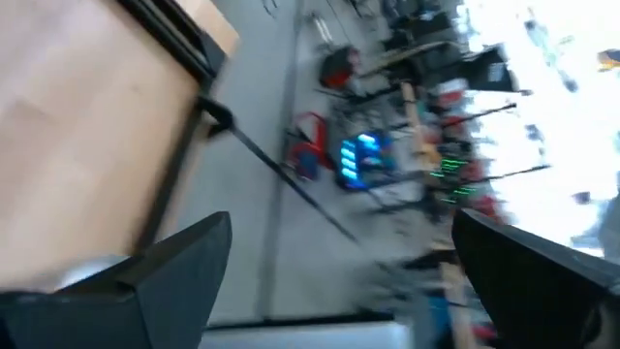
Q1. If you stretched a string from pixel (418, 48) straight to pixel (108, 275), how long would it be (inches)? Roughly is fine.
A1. 162

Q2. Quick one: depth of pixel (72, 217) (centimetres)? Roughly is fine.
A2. 29

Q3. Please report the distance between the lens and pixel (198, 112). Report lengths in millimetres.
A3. 454

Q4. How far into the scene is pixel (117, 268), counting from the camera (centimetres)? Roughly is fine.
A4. 7

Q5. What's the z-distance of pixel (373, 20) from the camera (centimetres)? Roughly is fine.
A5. 493

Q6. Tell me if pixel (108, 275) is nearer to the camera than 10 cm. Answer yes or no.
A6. Yes.

